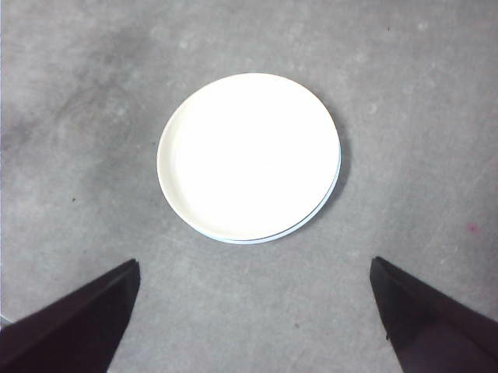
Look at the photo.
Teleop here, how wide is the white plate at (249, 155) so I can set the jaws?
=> Maybe 21.3 cm.
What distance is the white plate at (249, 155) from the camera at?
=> I'd say 41.8 cm.
